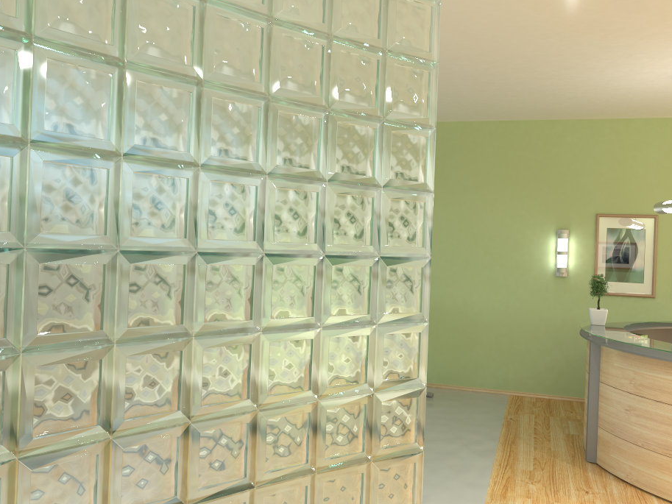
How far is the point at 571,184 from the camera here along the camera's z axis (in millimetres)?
8076

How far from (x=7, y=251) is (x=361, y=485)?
3.87ft

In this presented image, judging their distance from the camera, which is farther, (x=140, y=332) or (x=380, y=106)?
(x=380, y=106)

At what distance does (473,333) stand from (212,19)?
24.2 ft

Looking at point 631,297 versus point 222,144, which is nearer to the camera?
point 222,144

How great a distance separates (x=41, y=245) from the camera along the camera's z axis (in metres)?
1.27

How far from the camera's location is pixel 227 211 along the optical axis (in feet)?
5.25

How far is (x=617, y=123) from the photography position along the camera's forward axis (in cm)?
791

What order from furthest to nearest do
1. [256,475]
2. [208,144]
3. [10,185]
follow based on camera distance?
1. [256,475]
2. [208,144]
3. [10,185]

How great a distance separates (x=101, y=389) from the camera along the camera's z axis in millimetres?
1382

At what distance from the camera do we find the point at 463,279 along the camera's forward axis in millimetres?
8480

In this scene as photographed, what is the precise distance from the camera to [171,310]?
1500 millimetres

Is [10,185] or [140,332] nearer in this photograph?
[10,185]

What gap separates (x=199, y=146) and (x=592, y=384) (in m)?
5.09

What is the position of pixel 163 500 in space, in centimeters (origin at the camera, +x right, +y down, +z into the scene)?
(-39, 57, 150)

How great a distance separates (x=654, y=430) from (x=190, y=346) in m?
4.55

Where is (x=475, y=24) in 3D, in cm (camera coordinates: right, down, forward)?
(104, -169, 481)

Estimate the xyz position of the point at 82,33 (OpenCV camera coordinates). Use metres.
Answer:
(-0.51, -0.44, 1.32)

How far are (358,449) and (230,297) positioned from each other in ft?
2.05

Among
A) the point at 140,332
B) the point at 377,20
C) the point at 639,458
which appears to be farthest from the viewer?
the point at 639,458

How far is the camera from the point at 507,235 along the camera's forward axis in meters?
8.31

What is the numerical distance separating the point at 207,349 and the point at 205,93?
0.61 meters

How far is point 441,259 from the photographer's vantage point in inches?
337
